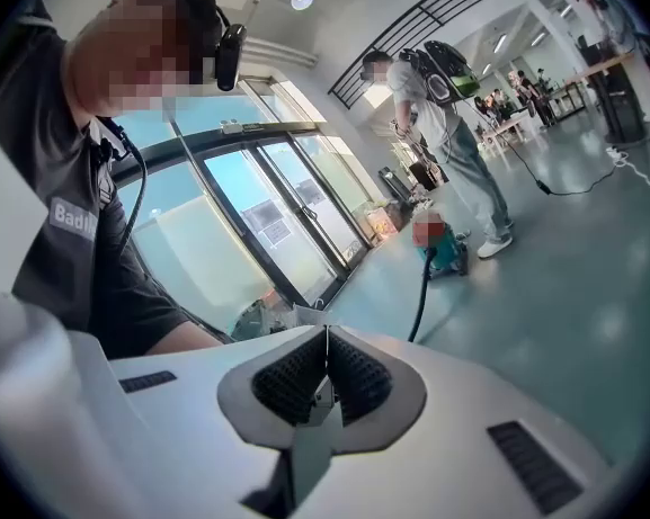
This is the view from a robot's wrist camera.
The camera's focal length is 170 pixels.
Check the photo: how much farther is the spot at (x=275, y=276) than the spot at (x=468, y=195)?
0.99 m

Tell me the distance between the camera and the spot at (x=228, y=283).
1.61 m

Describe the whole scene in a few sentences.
A gripper with dark textured pads is in the foreground of a bright indoor space with a shiny blue-green floor and large glass doors. A person in a dark shirt leans in on the left, and another person in a light shirt and jeans stands further back wearing a black and green backpack. More people and tables are visible in the far background.

What's the depth to the spot at (x=220, y=259)?
1.61 m

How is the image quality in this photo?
Bright but soft, with wide-angle distortion and pixelated faces

does the point @ (x=444, y=244) sit closer to the lens than the spot at (x=370, y=131) does
Yes

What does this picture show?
It shows a tilted, wide-angle view over a white gripper towards two people near glass doors in a large room.

